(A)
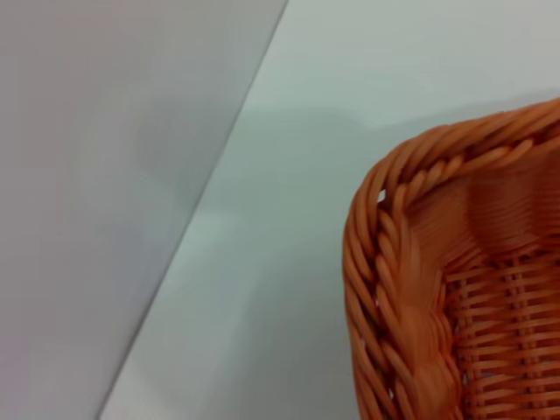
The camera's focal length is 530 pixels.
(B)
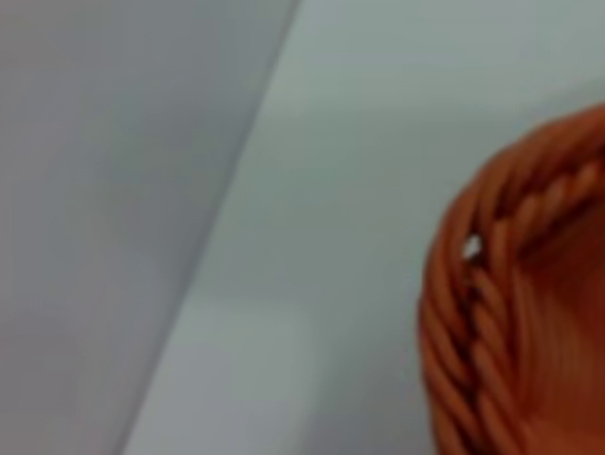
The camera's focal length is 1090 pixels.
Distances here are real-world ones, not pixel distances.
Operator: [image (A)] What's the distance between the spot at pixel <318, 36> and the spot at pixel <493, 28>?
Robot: 0.088 m
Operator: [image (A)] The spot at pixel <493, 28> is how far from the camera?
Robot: 0.266 m
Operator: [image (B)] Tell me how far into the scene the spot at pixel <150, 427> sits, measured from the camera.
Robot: 0.320 m
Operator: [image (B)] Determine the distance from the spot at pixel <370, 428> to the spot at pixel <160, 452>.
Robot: 0.064 m
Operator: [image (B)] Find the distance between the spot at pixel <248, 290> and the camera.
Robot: 0.315 m
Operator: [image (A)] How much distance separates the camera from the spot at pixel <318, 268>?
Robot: 0.273 m
